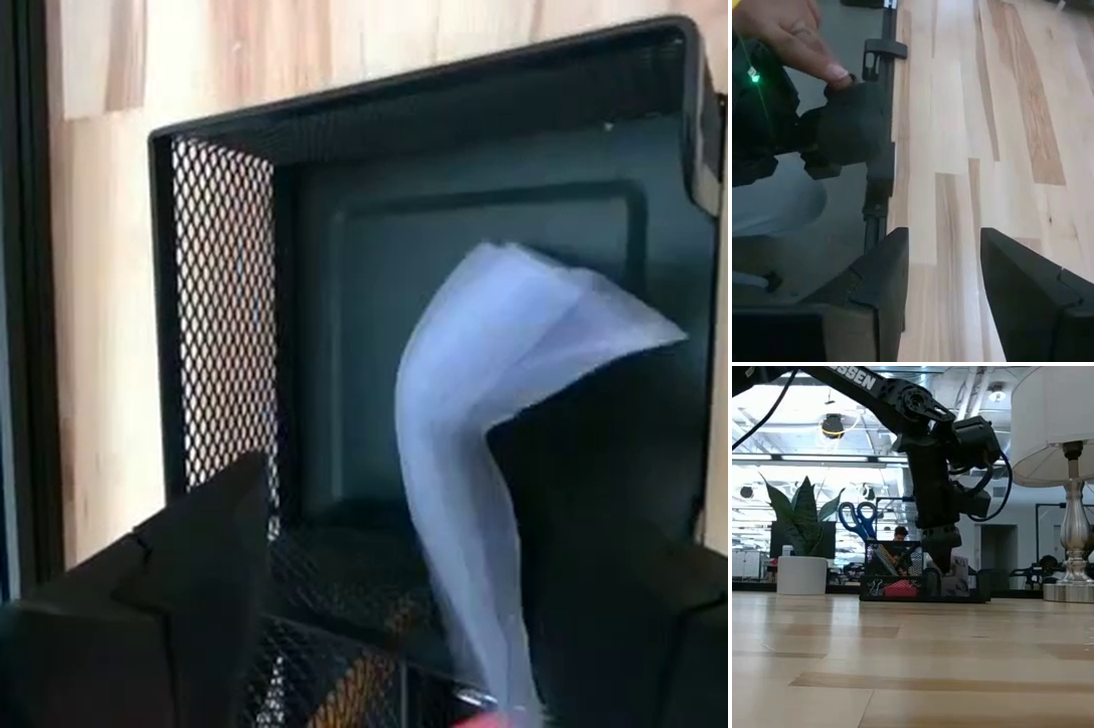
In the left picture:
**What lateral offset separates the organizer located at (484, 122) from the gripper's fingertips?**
Right by 2.2 cm

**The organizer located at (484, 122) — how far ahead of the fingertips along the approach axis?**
4.3 cm

